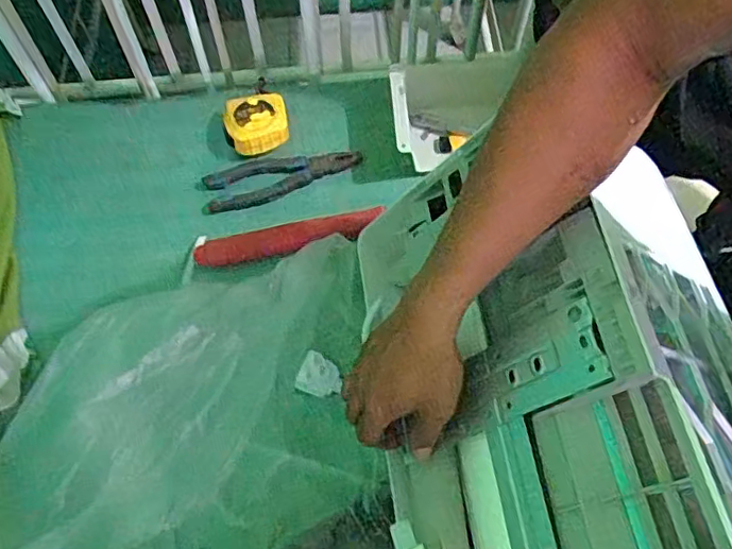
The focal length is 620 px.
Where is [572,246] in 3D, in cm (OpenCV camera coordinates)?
(15.7, -2.1, 47.3)

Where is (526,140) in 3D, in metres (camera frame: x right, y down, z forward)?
(0.112, -0.093, 0.433)

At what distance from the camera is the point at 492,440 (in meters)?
0.48

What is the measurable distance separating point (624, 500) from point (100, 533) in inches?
17.50

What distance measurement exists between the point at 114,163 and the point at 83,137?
73 mm

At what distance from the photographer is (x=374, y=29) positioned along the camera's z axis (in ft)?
3.57

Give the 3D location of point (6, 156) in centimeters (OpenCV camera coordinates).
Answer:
(-47.5, -15.6, 82.0)

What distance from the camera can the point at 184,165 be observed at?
0.83m

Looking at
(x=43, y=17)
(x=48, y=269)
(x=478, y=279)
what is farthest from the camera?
(x=43, y=17)

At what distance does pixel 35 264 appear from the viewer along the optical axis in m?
0.78

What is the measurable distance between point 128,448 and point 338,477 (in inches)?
8.53

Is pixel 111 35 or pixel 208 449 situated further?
pixel 111 35

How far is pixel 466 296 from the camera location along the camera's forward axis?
18.39 inches

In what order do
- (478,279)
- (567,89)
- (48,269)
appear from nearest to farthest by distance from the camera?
(567,89) → (478,279) → (48,269)

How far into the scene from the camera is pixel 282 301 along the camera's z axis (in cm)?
65.5

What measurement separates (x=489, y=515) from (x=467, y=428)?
69 millimetres

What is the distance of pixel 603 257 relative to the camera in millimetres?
451

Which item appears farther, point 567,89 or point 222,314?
point 222,314

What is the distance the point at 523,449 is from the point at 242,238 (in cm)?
43.9

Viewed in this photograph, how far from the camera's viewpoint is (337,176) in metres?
0.82

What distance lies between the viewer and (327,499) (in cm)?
65.2

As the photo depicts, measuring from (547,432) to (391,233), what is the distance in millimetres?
280

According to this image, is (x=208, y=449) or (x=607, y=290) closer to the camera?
(x=607, y=290)
